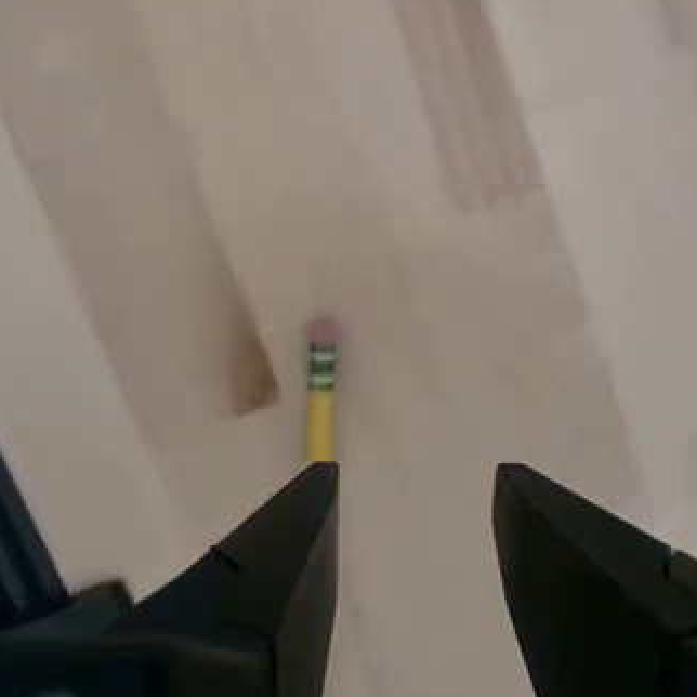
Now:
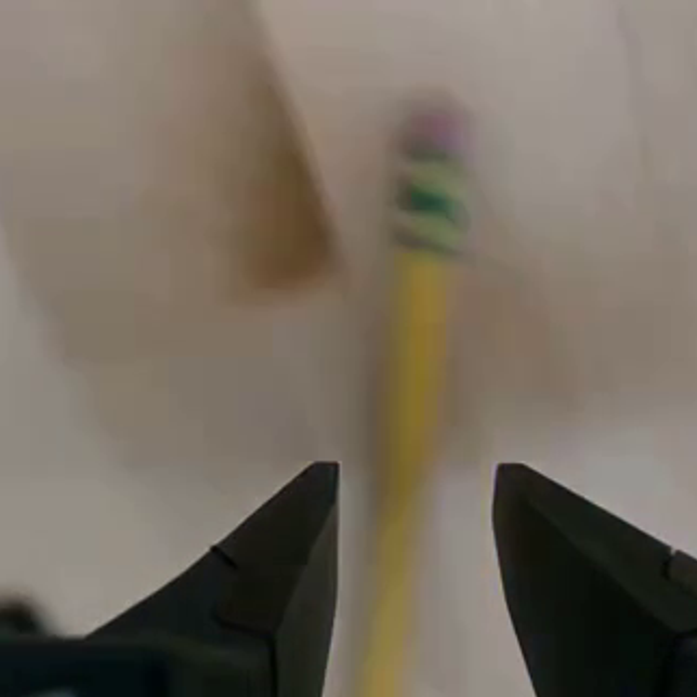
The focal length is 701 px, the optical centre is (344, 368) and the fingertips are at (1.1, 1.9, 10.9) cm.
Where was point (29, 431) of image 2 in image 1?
[125, 489]
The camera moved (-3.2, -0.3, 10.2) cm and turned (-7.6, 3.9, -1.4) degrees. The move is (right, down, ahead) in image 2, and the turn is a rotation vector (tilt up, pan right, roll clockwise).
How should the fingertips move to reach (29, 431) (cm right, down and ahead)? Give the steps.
Match in image 1: (125, 489)
Lens distortion: small
Without the rotation = (125, 489) rotated by (7.6, -3.9, 1.4) degrees = (73, 391)
Shift in x = 73 - 29 = 44 px
Pixels from centre = 73 - 344 = -271 px
Depth = (focal length * move right - pixels from centre * move ahead) / shift = (701 * (-3.2) - (-271) * 10.2) / 44 = (-2243.2 - (-2764.2)) / 44 = 521 / 44 = 11.8 cm
Right of the camera = (x - centre x) * depth / focal length = (29 - 344) * 11.8 / 701 = -5.3 cm
Down from the camera = (y - centre y) * depth / focal length = (431 - 368) * 11.8 / 701 = 1.1 cm
Offset = (right, down, depth) - fingertips = (-5.3, 1.1, 11.8) - (1.1, 1.9, 10.9) = (-6.4, -0.8, 0.9) cm
Would closing now pinch that exact spot? no
